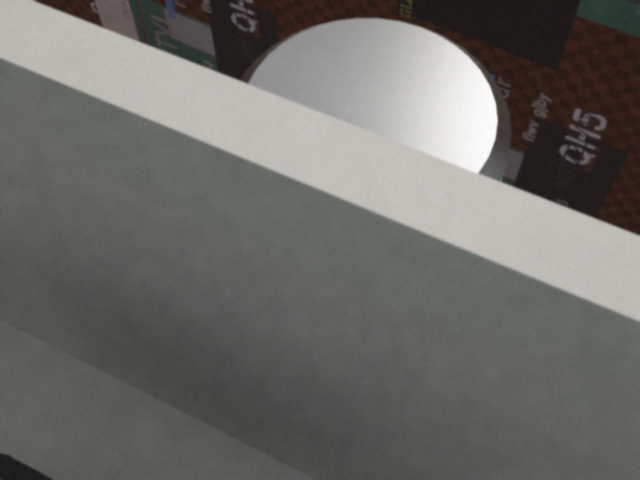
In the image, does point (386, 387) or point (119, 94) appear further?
point (386, 387)

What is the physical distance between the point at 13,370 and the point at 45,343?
0.54 inches

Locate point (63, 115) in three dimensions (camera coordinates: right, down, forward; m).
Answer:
(-0.043, -0.021, 0.142)

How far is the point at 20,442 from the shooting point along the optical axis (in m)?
0.274

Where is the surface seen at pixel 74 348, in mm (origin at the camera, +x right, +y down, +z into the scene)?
(-82, 36, 278)

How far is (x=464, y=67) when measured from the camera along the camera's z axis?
197mm

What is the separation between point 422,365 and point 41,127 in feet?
0.268

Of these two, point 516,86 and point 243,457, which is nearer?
point 243,457

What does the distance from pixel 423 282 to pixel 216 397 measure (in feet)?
0.421

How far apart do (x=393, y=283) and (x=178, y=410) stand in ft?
0.536

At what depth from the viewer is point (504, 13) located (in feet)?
1.940

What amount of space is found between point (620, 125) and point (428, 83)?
47.2cm

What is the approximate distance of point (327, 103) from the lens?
19.2cm

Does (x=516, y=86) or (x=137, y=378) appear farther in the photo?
(x=516, y=86)

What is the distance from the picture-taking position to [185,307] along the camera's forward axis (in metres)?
0.192

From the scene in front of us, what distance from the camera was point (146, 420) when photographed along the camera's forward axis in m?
0.277

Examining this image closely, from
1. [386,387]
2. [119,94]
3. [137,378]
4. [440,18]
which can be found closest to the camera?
[119,94]

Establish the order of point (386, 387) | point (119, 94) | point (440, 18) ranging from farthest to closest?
point (440, 18), point (386, 387), point (119, 94)

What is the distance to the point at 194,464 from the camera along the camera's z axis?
0.269 m

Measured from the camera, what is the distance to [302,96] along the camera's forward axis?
0.632 ft

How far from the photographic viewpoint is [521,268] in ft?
0.377

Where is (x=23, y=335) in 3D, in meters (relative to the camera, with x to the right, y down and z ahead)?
(-0.104, 0.033, 0.293)

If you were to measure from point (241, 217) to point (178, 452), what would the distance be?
153 mm
